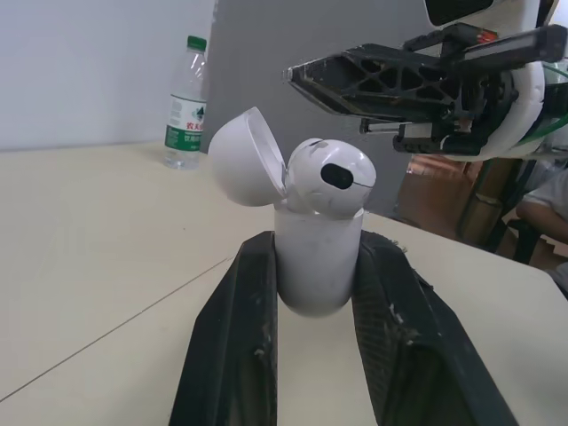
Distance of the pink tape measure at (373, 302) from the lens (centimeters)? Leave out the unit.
Not in this picture.
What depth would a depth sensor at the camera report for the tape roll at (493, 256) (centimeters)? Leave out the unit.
No tape roll in view.
